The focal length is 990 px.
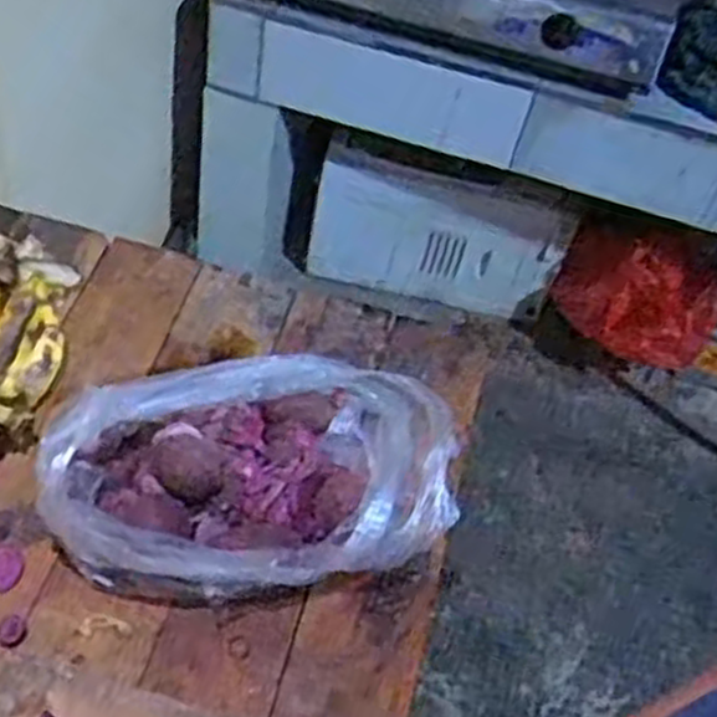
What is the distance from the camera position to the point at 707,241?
1620mm

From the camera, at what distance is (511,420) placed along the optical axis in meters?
1.779

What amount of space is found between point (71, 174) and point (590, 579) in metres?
1.138

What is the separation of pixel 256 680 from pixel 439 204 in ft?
3.952

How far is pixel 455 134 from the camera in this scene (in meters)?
1.454

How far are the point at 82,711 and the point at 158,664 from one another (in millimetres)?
58

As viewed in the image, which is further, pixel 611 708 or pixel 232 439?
pixel 611 708

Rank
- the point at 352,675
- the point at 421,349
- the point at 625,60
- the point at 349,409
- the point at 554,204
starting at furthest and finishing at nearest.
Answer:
1. the point at 554,204
2. the point at 625,60
3. the point at 421,349
4. the point at 349,409
5. the point at 352,675

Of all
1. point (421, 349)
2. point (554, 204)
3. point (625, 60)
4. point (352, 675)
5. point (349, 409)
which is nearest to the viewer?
point (352, 675)

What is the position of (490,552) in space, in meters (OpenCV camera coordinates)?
(0.206, 0.305, 1.610)

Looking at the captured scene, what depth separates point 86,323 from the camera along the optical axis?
0.802 metres

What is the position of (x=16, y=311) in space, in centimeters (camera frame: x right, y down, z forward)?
(-26.4, -3.7, 74.8)

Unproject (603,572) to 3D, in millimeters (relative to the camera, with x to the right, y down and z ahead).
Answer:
(388, 340, 1643)

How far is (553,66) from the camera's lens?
1.376m

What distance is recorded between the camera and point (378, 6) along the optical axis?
1407mm

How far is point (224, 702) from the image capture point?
640 millimetres

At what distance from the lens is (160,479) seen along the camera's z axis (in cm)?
69.2

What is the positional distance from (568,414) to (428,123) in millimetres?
637

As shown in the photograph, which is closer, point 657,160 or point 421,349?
point 421,349

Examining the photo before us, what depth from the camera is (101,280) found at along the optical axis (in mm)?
822

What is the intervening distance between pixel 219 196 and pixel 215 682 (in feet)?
4.150

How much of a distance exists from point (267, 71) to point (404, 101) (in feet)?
0.712

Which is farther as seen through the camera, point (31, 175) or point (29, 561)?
point (31, 175)
